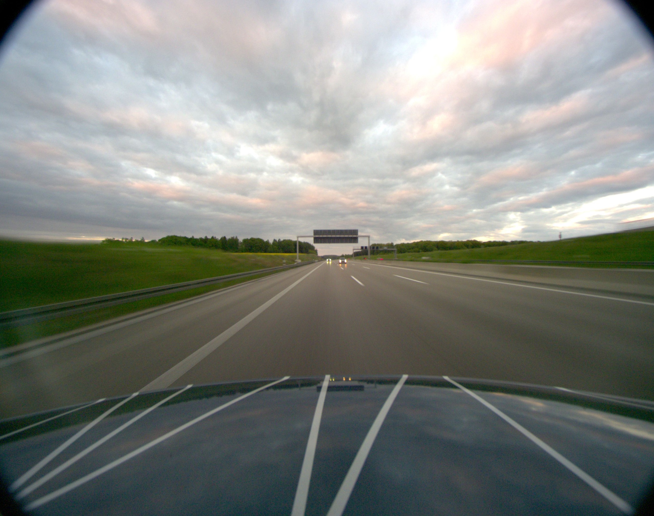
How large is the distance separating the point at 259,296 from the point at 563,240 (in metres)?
48.3

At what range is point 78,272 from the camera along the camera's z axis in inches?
341

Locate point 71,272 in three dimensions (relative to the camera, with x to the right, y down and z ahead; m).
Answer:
(-9.20, 0.44, 8.23)

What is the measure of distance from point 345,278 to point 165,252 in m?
13.1

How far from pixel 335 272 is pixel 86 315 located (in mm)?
20179

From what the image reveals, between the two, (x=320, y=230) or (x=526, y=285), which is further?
(x=320, y=230)

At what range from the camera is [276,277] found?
68.4ft

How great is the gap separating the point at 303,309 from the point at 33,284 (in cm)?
825

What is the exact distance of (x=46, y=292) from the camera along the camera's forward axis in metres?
7.02

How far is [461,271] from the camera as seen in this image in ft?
58.6

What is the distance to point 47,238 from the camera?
1049 cm

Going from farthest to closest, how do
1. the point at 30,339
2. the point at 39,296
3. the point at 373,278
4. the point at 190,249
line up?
the point at 190,249 > the point at 373,278 > the point at 39,296 > the point at 30,339

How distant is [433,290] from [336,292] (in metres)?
4.62

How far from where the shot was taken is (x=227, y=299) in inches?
385

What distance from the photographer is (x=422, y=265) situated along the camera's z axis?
25.4m

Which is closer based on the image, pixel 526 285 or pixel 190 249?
pixel 526 285

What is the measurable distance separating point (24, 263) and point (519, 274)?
69.2 ft

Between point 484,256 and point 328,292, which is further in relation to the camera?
point 484,256

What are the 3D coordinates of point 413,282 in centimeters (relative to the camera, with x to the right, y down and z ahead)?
(539, 136, 1446)

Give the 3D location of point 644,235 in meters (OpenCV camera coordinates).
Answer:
(36.91, -2.89, 26.84)

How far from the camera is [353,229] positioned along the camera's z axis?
66.7 m

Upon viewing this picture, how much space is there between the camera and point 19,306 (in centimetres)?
608

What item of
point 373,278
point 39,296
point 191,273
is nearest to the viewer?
point 39,296
